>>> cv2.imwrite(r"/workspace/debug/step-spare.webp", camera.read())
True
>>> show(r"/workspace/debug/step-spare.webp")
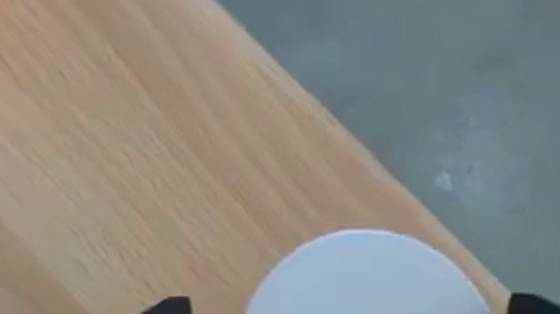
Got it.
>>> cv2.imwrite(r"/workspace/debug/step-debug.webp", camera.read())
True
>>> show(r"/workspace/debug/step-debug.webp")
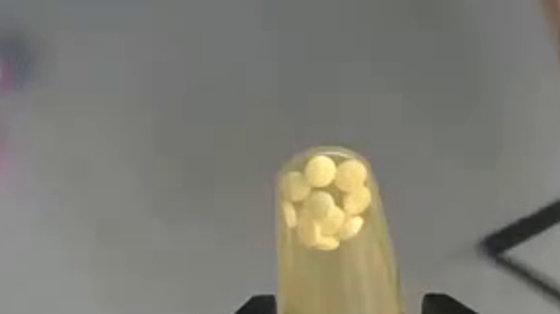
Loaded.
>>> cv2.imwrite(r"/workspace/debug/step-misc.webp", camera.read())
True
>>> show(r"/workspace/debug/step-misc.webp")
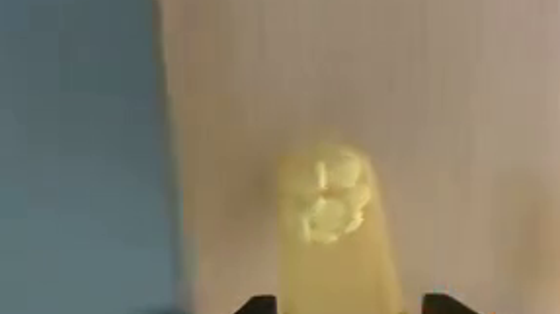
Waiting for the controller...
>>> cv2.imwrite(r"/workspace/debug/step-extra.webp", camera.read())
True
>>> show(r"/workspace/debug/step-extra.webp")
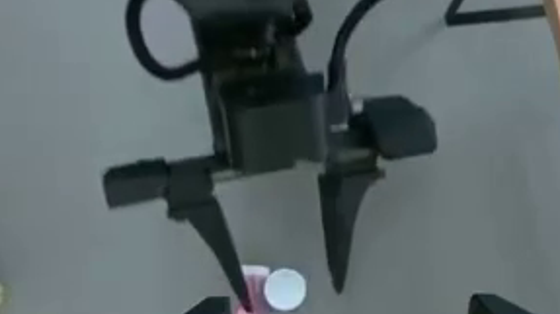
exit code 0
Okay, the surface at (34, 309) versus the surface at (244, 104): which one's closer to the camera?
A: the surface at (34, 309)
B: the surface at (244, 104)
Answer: B
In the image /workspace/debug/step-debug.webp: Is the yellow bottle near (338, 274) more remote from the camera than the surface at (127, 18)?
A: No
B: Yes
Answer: A
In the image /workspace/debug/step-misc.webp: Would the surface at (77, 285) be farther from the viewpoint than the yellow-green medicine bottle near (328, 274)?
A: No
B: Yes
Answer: B
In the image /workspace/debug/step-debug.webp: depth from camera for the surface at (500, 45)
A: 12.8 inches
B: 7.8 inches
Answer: A
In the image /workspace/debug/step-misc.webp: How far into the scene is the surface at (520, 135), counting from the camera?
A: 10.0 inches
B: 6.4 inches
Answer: B
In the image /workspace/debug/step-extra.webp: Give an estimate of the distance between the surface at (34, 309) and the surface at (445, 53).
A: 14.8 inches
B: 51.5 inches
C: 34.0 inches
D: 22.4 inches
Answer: A
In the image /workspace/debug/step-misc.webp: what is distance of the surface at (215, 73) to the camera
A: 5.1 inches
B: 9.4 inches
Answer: A
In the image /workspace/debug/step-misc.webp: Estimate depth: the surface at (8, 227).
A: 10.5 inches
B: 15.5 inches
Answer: A
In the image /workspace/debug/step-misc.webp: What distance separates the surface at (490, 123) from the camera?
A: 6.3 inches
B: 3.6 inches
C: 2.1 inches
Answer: A
